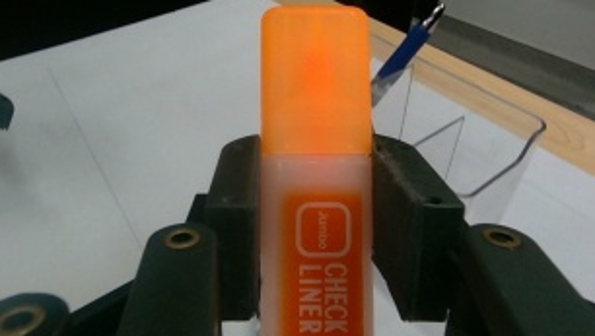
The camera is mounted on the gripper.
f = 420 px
Seen from the camera, the spot at pixel [74, 53] lies at a depth of 0.47 m.
The estimated depth of the spot at pixel [592, 72] from the camera is 1.45 m.
Between the spot at pixel [205, 125] and the spot at pixel [467, 22], the lens is nearest to the spot at pixel [205, 125].
The range from the camera to the spot at pixel [187, 98] is 0.41 m.
In camera coordinates, the spot at pixel [580, 67] has a depth of 1.47 m.
The spot at pixel [574, 4] has a depth from the camera of 1.40 m.
